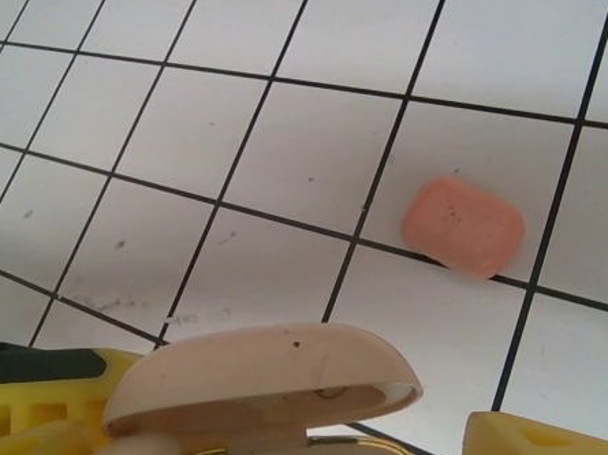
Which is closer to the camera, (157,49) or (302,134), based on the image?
(302,134)

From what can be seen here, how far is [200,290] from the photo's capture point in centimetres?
34.6

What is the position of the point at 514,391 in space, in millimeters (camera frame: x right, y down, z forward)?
(105, 82, 274)

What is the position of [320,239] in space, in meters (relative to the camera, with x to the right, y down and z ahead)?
(0.010, 0.008, 0.335)

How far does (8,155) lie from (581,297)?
0.439m

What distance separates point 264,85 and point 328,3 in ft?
0.254

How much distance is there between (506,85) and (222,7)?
9.02 inches

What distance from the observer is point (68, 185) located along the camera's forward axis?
41.4 centimetres

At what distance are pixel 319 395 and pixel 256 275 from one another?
0.252 meters

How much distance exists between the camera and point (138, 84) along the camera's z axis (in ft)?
1.413

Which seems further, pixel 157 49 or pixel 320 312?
pixel 157 49

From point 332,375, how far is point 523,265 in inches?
9.51

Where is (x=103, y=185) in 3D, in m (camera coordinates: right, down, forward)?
(-0.154, -0.032, 0.403)

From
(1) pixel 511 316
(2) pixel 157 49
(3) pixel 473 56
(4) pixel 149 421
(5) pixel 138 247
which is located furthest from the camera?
(2) pixel 157 49

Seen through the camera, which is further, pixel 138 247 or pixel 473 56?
pixel 138 247

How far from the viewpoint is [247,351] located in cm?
8.3

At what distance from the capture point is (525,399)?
0.889 ft

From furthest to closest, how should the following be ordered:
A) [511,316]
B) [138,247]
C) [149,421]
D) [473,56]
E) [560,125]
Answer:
[138,247] > [473,56] > [560,125] > [511,316] > [149,421]

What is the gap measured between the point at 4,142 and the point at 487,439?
0.482 m

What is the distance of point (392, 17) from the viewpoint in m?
0.379

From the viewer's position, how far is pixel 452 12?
1.201 feet

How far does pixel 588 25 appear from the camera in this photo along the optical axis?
335mm

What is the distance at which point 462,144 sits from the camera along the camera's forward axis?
0.331 metres
